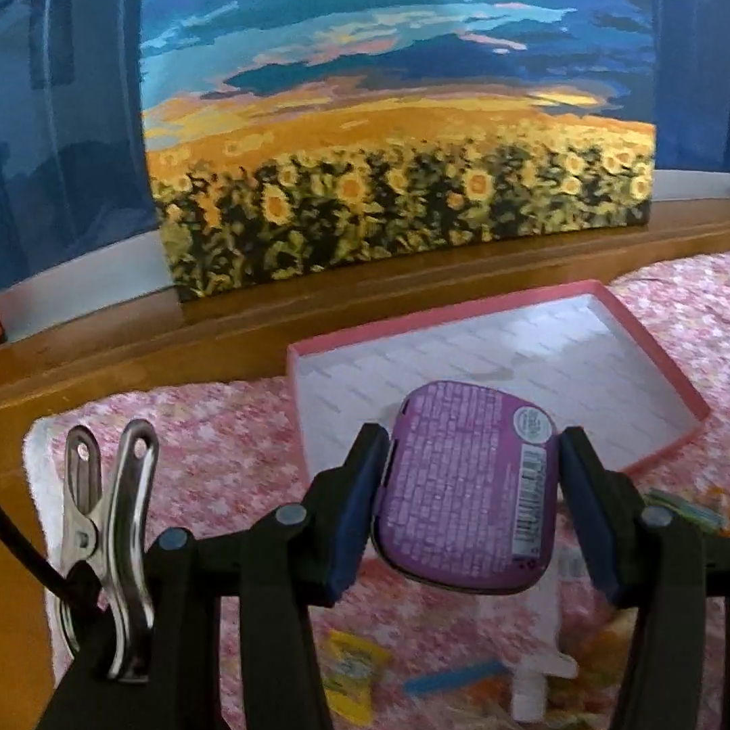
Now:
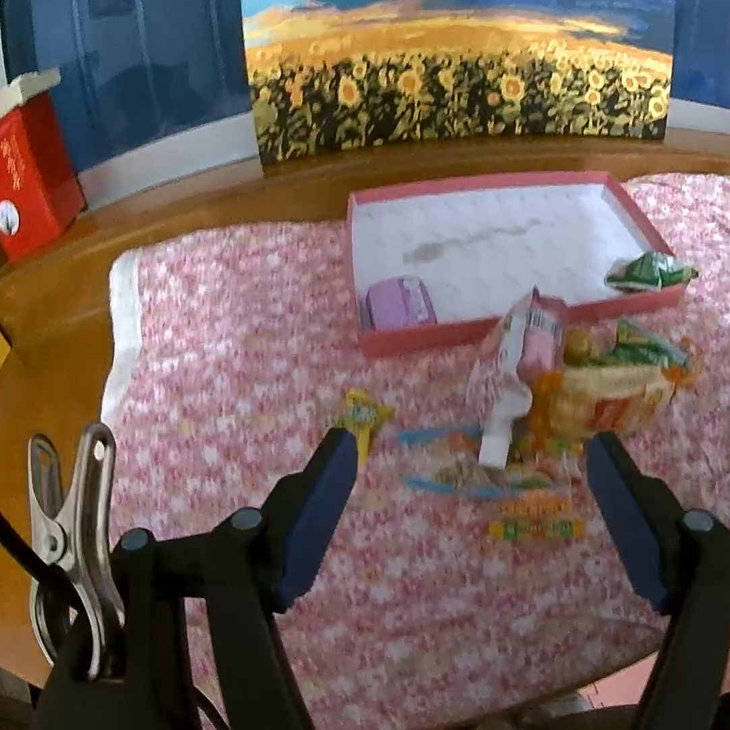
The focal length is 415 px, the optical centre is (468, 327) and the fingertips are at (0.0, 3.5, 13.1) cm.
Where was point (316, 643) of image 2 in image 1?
out of view
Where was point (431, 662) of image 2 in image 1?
out of view
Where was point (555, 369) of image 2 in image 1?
[598, 626]
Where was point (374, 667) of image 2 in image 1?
out of view
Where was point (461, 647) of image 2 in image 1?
out of view
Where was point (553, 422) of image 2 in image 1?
[595, 664]
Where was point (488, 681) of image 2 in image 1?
out of view
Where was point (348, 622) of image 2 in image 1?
out of view
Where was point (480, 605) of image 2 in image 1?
out of view
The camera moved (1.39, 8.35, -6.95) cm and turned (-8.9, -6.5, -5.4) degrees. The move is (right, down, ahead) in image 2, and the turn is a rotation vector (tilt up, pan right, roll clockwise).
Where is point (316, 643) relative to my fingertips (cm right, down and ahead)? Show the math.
In image 1: out of view, so can't triangulate
Estimated depth ≈ 14.9 cm
Right of the camera ≈ -7.5 cm
Down from the camera ≈ 15.4 cm
From the fingertips = (right, down, depth) − fingertips = (-7.5, 15.4, 14.9) − (0.0, 3.5, 13.1) = (-7.5, 11.9, 1.8) cm
Between the fingers? no
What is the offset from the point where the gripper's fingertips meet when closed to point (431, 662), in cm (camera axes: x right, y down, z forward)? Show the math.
In image 1: out of view, so can't triangulate
Estimated depth ≈ 14.8 cm
Right of the camera ≈ -1.7 cm
Down from the camera ≈ 15.8 cm
From the fingertips = (right, down, depth) − fingertips = (-1.7, 15.8, 14.8) − (0.0, 3.5, 13.1) = (-1.7, 12.3, 1.7) cm
Between the fingers? no
